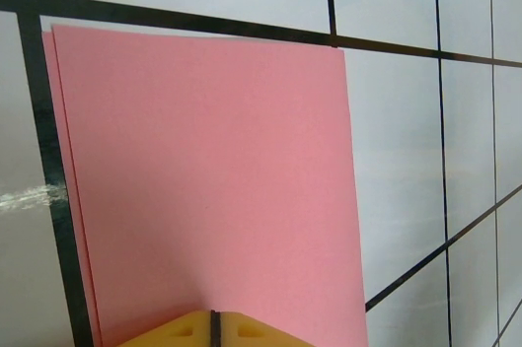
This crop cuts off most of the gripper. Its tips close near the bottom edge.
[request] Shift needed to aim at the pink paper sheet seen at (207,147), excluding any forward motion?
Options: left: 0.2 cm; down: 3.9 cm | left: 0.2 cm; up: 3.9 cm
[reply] left: 0.2 cm; up: 3.9 cm
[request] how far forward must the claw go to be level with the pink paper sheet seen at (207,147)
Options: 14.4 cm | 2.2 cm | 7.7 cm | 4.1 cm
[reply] 2.2 cm
